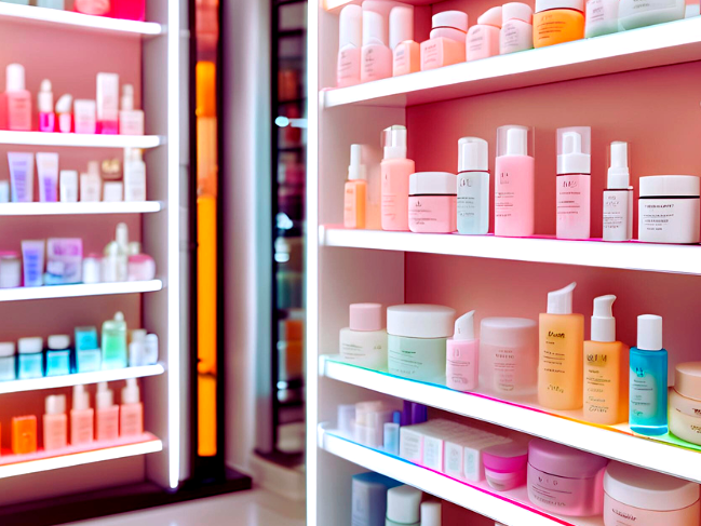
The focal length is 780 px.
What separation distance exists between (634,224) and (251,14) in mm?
1741

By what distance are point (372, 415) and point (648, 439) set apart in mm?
677

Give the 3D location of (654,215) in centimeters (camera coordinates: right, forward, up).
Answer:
(42, 111, 7)

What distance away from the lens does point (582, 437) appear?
1.20 meters

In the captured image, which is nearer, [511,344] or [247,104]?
[511,344]

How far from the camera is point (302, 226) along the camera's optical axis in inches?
108

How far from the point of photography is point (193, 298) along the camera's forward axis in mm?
2567

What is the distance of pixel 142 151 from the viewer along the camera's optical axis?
2.54 m

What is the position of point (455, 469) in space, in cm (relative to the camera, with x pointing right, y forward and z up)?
(20, 149, -39)

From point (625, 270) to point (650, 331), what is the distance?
34cm

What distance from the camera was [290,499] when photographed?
258 centimetres

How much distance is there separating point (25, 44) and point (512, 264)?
5.35 feet

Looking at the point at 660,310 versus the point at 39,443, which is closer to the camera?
the point at 660,310

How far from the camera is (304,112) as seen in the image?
2.68 m

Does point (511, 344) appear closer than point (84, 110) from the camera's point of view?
Yes

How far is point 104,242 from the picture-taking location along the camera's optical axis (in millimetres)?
2534

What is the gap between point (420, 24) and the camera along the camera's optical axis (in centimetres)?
182

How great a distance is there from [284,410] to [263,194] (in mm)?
767

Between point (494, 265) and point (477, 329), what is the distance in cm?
16

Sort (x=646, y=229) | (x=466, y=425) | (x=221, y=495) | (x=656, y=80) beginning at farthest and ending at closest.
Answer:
(x=221, y=495)
(x=466, y=425)
(x=656, y=80)
(x=646, y=229)

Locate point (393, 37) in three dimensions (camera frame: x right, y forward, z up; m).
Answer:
(0.09, 1.61, 0.46)

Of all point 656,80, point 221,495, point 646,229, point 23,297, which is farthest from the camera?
point 221,495

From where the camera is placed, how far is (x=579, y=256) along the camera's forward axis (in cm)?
120
